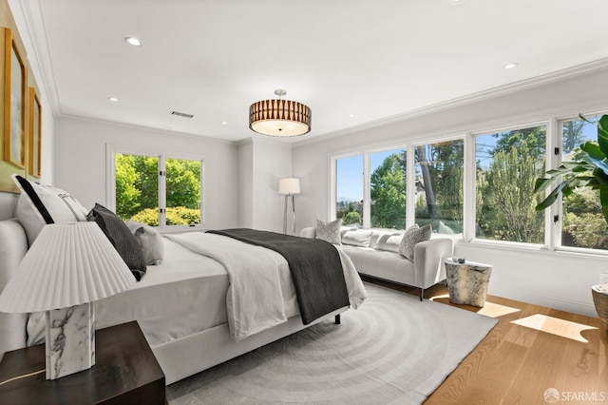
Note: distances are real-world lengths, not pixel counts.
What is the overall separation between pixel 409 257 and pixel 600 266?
1.80 meters

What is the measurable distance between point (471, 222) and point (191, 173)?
513 cm

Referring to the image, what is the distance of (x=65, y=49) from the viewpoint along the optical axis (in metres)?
2.52

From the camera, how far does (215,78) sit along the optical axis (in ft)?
10.1

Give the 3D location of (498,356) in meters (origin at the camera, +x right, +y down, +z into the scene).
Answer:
(1.49, 1.18, 2.12)

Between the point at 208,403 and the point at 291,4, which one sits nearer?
the point at 208,403

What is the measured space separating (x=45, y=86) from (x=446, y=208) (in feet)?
17.6

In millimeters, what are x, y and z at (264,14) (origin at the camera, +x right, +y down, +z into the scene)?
(-294, -1399, 2051)

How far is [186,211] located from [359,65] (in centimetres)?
446

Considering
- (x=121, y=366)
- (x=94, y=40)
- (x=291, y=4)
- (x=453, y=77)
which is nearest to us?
(x=121, y=366)

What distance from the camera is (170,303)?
5.20ft

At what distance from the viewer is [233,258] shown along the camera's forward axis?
6.60 feet

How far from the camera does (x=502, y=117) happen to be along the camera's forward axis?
11.3 ft

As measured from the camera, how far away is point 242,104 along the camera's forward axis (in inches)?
151

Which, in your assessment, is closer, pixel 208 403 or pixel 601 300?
pixel 208 403

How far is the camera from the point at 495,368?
1.96 metres

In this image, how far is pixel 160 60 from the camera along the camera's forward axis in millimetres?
2707

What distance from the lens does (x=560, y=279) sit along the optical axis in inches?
118

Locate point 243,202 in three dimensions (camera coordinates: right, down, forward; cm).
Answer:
(-133, 1, 607)

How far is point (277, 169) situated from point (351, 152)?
5.71 ft

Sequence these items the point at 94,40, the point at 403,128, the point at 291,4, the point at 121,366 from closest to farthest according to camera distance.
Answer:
the point at 121,366
the point at 291,4
the point at 94,40
the point at 403,128

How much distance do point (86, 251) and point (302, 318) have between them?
5.24 feet
